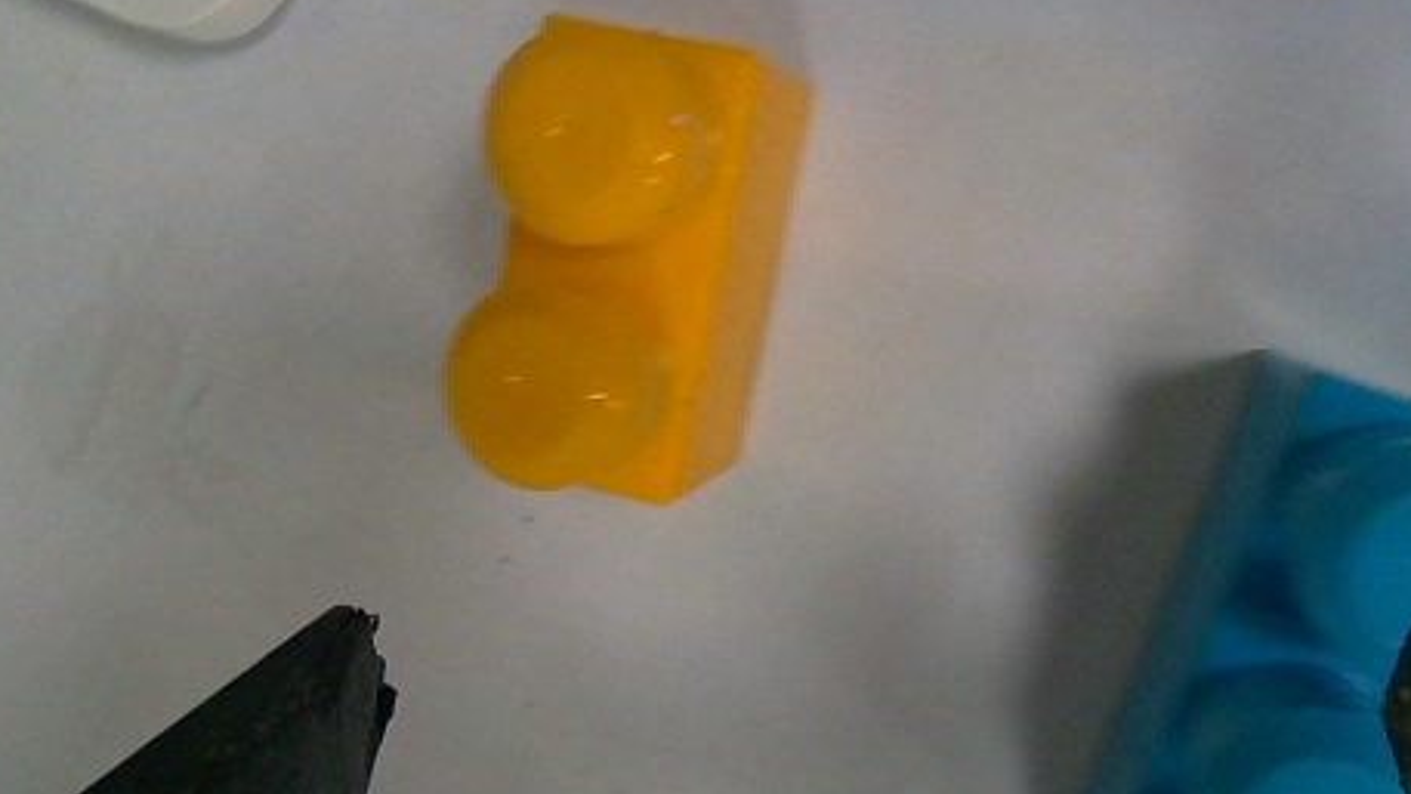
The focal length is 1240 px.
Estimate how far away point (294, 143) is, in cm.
23.9
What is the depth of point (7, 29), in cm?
25.6
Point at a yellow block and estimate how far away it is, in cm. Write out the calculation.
Pixel: (643, 149)
Endpoints: (581, 484), (662, 34)
Size in the image = √((662 - 581)² + (484 - 34)²) = 457 px
Real size ≈ 6.4 cm
Distance = focal length · real size / size in the image = 1240 · 6.4 / 457 = 17.4 cm
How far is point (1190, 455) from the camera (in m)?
0.199
